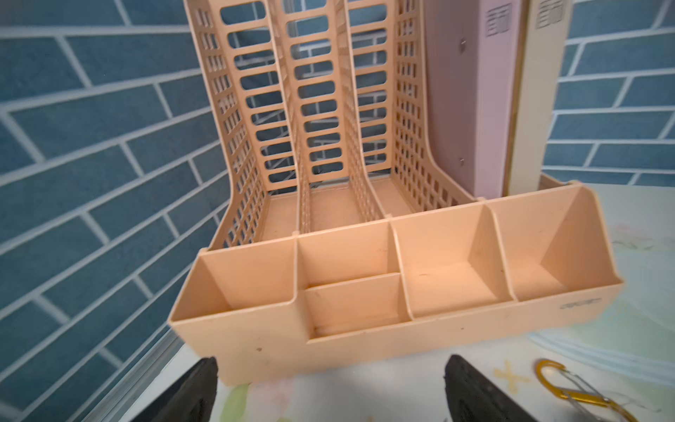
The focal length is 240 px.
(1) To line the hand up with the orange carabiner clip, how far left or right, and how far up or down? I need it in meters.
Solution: Right 0.171 m, then down 0.083 m
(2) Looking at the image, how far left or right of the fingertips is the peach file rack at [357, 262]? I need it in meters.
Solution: Right 0.024 m
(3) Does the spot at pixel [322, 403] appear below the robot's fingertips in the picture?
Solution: Yes
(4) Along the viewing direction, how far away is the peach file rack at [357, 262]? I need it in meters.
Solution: 0.210 m
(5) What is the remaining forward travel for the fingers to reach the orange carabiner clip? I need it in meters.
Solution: 0.032 m
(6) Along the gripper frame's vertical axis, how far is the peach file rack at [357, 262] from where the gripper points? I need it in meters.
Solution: Down 0.034 m
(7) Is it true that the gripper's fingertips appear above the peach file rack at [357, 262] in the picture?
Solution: No
